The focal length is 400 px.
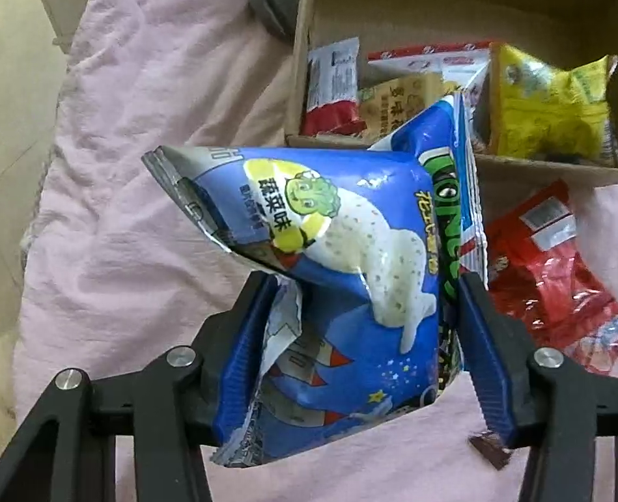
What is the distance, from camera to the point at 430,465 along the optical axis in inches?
8.51

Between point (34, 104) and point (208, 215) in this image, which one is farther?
point (34, 104)

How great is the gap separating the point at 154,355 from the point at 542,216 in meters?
0.268

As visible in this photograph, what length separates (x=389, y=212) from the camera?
8.5 cm

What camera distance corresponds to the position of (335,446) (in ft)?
0.724

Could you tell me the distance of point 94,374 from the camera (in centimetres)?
21.3

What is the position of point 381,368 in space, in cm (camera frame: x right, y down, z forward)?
(1.6, 2.7, 8.8)

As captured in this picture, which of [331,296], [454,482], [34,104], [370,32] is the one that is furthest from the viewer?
[34,104]

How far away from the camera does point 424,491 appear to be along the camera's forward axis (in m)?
0.209

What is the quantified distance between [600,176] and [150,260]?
30.4 centimetres

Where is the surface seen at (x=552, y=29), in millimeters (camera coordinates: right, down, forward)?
(234, -208, 292)

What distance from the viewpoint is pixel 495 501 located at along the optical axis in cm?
20.3

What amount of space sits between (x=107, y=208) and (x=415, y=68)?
23.4 cm

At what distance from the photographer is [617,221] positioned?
0.921ft

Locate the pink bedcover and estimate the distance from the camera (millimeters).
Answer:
(153,73), 304 millimeters

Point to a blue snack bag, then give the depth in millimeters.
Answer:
(335,281), 81 millimeters

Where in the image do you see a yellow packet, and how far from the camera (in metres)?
(550, 112), 0.215 metres

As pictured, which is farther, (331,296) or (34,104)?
(34,104)

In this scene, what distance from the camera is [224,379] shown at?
77 millimetres

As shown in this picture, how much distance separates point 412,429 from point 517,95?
0.754 ft
